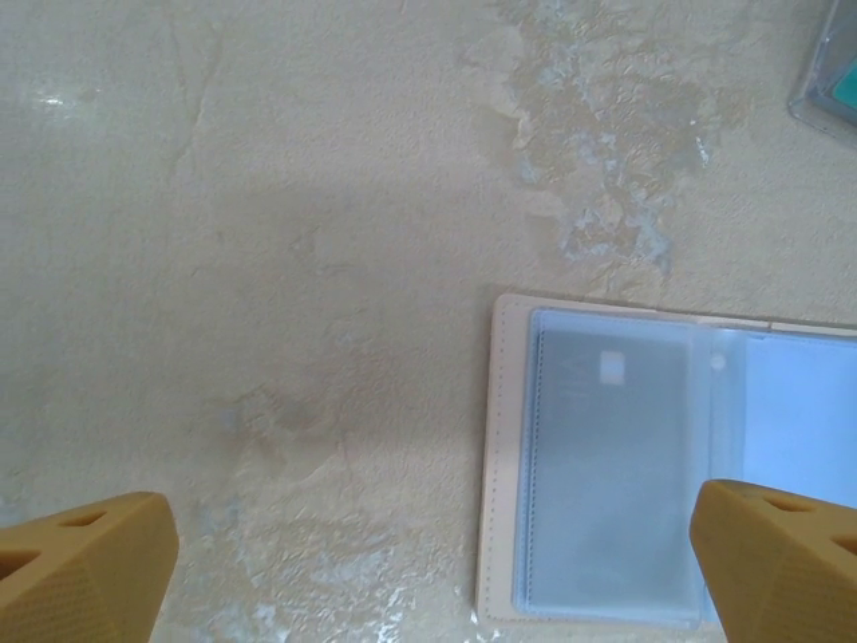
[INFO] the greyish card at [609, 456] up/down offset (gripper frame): Down by 4.7 cm
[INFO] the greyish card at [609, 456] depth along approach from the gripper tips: 6.9 cm
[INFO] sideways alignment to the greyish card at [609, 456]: Right by 6.2 cm
